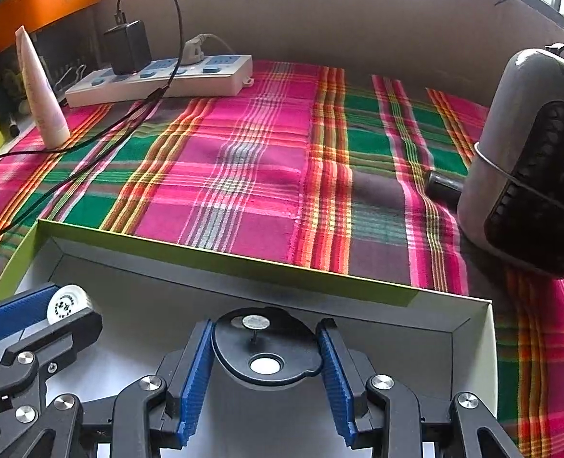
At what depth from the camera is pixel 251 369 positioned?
0.091 meters

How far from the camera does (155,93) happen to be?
25.8 cm

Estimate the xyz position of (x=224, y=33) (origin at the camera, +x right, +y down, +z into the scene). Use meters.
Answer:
(-0.085, -0.316, 0.396)

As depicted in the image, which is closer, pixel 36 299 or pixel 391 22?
pixel 36 299

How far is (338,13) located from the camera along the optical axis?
1.131 ft

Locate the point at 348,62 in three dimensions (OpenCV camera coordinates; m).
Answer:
(0.105, -0.258, 0.398)

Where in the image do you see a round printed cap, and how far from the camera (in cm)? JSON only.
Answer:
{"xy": [68, 305], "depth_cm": 11.3}

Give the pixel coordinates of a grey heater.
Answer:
[553,165]

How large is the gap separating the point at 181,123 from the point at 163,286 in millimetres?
165

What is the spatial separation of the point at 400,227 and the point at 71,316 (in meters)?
0.184

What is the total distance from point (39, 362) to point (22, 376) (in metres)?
0.014

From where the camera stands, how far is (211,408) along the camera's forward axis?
0.106 metres

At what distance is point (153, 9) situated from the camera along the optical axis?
1.193 ft

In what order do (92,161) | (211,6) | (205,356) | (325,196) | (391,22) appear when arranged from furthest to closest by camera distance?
(211,6), (391,22), (92,161), (325,196), (205,356)

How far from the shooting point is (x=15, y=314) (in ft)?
0.309

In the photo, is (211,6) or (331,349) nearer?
(331,349)

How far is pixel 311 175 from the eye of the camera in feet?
0.646

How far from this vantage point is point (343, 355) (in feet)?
0.293

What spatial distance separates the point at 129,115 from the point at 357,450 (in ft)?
1.060
